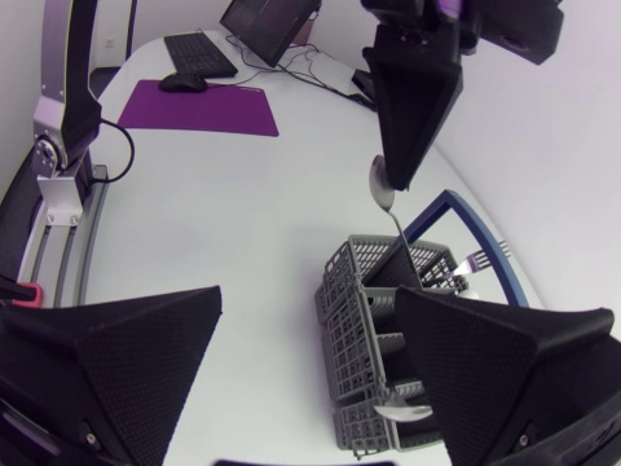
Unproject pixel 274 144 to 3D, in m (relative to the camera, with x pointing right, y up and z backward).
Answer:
(-0.074, 0.182, -0.584)

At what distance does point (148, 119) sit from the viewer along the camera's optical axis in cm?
50.5

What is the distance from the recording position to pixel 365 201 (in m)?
0.556

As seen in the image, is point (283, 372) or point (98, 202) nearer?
point (283, 372)

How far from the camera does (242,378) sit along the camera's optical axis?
28.4 cm

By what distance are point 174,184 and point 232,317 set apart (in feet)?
0.774

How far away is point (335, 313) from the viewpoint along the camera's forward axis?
304mm

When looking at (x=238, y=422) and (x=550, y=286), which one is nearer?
(x=238, y=422)

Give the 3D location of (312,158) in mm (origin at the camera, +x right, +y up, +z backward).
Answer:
(4, 153, -593)

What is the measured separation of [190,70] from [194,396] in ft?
2.533

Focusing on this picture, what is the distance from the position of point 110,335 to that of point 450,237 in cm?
63.3

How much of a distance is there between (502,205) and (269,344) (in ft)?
2.325

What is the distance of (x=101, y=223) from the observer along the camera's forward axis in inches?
13.14

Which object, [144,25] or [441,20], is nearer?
[441,20]

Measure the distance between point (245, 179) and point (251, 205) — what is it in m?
0.061

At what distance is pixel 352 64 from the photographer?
52.83 inches

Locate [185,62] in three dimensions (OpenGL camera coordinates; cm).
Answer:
(-36.9, 49.5, -70.2)

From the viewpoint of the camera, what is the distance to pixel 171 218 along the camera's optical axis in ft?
1.263

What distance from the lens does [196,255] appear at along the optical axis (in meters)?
0.363

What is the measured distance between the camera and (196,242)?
375 millimetres

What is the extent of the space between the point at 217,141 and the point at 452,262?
0.456 meters

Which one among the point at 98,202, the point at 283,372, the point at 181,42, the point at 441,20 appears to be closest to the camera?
the point at 441,20

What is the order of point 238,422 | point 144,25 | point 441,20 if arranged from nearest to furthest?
point 441,20 → point 238,422 → point 144,25
